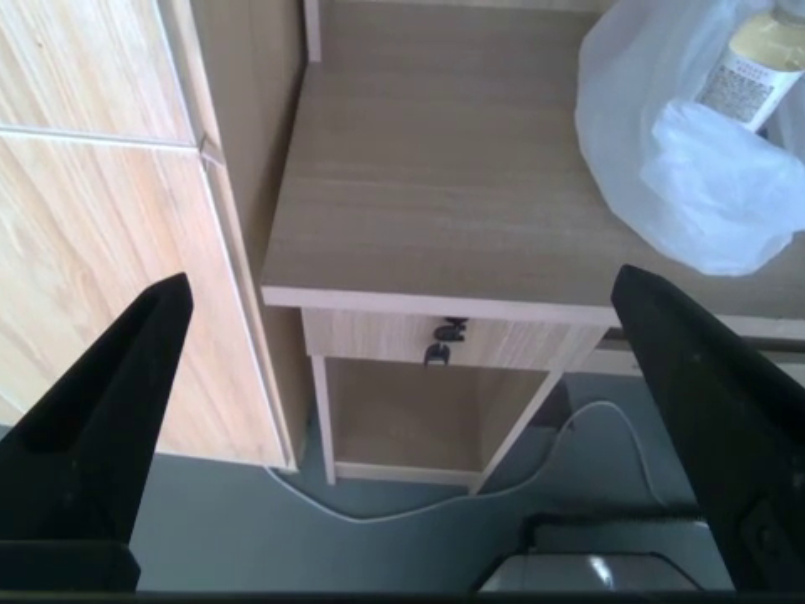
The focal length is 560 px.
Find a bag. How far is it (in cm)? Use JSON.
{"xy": [715, 192], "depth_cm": 42.4}
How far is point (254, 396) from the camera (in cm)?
78.5
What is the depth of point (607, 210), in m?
0.54
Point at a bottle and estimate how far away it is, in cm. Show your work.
Position in the image: (775, 42)
Opposite edges: (736, 32), (803, 72)
Size in the image = sqrt((803 - 736)**2 + (72 - 32)**2) = 78 px
Real size ~ 6.2 cm
Distance = focal length * real size / size in the image = 560 * 6.2 / 78 = 44.5 cm
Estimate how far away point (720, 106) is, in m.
0.50
